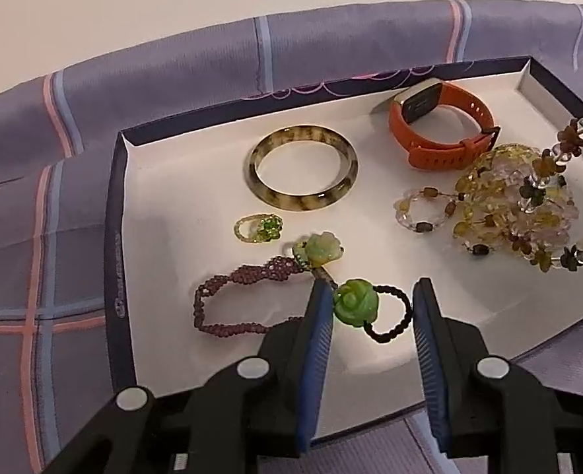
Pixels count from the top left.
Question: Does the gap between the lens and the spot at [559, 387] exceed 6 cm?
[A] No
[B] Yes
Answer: B

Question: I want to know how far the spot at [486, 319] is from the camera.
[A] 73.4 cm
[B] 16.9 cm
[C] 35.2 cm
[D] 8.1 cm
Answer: B

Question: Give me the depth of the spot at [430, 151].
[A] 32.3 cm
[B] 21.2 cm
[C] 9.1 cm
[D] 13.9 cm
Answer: B

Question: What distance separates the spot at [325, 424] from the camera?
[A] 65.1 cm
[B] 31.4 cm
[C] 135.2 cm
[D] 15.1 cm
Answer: D

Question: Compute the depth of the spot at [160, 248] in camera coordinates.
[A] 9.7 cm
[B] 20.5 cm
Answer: B

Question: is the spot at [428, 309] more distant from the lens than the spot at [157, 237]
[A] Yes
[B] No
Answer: B

